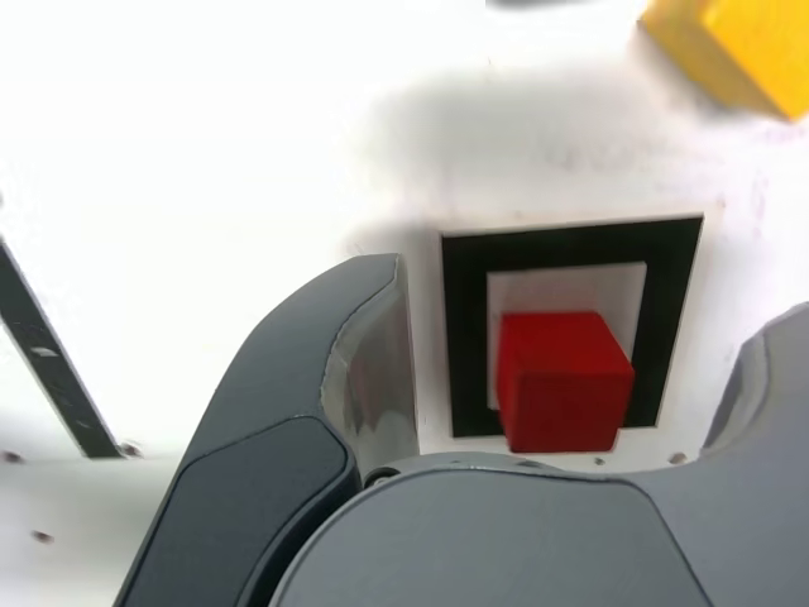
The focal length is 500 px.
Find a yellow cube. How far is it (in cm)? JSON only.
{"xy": [738, 46], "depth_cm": 11.8}
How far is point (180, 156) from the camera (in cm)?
17.4
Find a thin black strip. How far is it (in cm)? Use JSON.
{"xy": [51, 366], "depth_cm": 22.3}
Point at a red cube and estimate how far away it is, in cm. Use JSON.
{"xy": [563, 380], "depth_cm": 17.1}
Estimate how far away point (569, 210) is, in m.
0.181
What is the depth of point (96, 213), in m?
0.185
